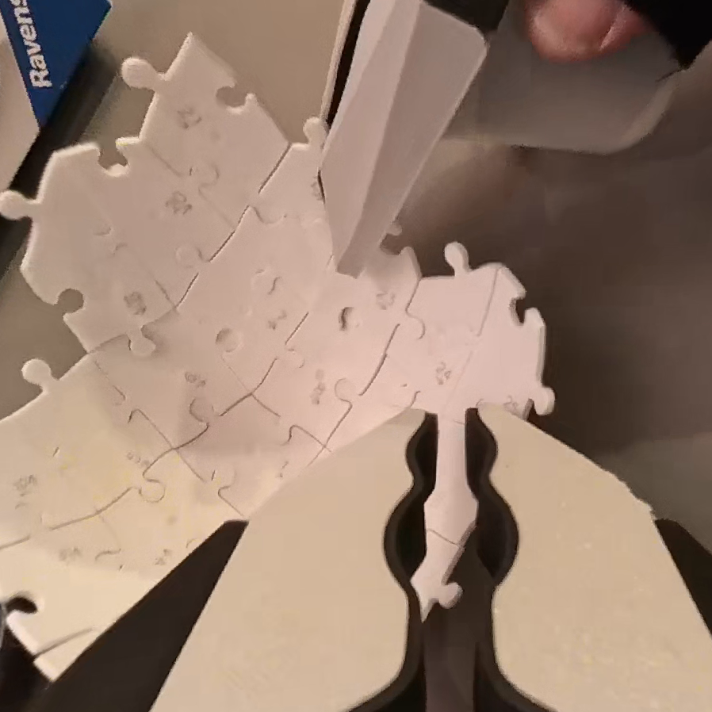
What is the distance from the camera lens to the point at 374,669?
67 millimetres

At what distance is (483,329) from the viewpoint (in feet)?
0.452

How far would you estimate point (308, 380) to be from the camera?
0.167 metres

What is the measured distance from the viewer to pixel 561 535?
0.276ft
